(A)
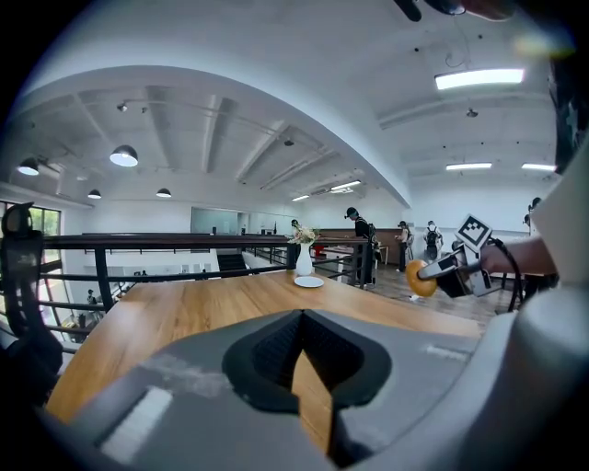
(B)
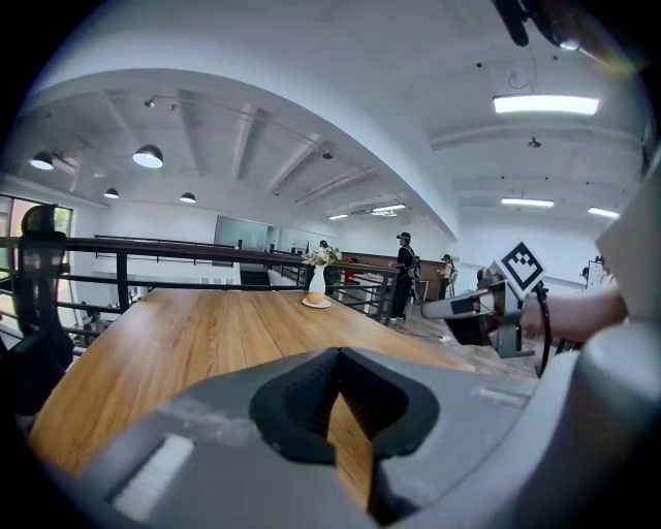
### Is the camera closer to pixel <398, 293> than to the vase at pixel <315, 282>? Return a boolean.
false

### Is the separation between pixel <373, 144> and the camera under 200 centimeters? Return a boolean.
true

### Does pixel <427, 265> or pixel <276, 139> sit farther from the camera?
pixel <427, 265>

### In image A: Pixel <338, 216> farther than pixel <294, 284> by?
about 493 centimeters

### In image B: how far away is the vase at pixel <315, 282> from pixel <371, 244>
about 507 centimeters

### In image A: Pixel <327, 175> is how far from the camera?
about 495 centimeters

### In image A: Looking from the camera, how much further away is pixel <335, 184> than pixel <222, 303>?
about 475 centimeters

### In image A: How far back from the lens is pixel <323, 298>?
about 54 centimeters

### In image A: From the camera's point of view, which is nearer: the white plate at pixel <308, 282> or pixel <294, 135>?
the white plate at pixel <308, 282>

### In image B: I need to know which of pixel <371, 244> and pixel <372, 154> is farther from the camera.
pixel <371, 244>

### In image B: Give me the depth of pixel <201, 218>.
about 488 centimeters

